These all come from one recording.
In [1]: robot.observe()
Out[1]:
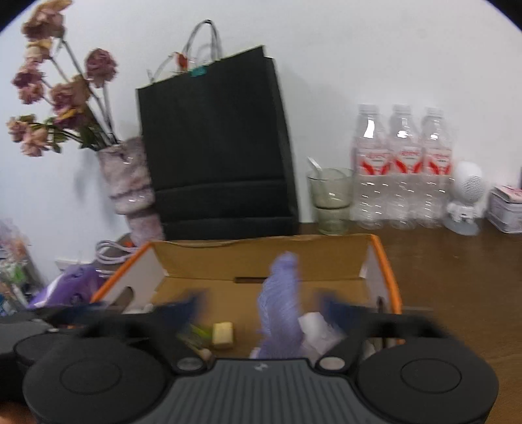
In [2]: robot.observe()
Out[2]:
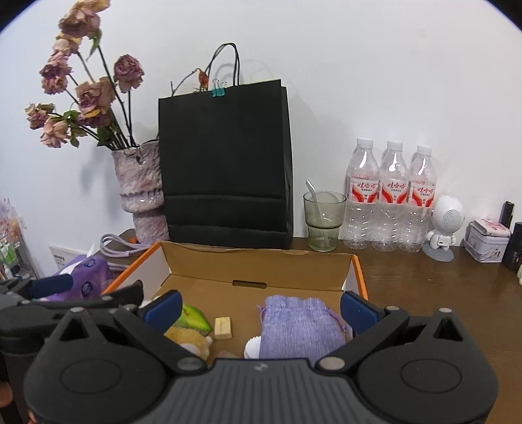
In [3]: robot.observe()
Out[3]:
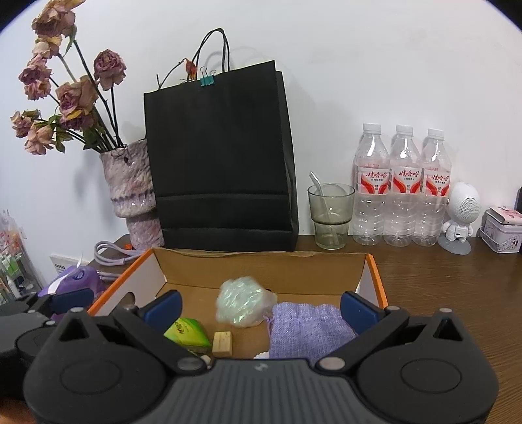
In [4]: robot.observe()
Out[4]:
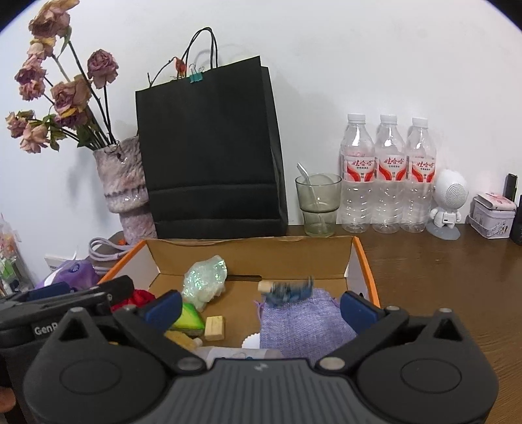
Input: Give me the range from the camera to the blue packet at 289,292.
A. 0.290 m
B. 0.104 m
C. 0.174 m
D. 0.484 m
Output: A. 0.290 m
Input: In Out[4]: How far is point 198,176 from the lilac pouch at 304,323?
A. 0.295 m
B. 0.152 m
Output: A. 0.295 m
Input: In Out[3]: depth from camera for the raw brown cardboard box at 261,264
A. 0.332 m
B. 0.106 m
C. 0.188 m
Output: A. 0.332 m
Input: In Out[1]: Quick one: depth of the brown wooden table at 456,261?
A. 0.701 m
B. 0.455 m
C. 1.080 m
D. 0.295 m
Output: D. 0.295 m
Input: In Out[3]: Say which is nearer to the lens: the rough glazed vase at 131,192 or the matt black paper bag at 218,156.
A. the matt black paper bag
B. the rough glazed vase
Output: A. the matt black paper bag
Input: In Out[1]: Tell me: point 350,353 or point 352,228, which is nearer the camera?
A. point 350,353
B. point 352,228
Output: A. point 350,353
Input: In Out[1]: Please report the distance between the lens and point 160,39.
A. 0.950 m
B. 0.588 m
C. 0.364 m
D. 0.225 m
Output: C. 0.364 m
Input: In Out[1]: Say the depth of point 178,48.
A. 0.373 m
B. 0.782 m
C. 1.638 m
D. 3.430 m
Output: A. 0.373 m
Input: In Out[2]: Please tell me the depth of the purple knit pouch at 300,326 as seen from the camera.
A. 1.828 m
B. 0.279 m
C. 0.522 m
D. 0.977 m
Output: B. 0.279 m
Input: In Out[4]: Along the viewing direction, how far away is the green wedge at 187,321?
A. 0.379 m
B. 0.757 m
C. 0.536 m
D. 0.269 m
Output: D. 0.269 m
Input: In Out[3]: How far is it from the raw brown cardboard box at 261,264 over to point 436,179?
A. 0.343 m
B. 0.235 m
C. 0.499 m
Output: A. 0.343 m
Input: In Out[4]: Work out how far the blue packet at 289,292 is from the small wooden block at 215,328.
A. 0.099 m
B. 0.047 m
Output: A. 0.099 m
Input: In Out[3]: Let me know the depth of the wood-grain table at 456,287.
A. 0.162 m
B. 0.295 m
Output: B. 0.295 m
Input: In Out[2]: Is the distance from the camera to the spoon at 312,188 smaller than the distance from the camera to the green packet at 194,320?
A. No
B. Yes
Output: A. No
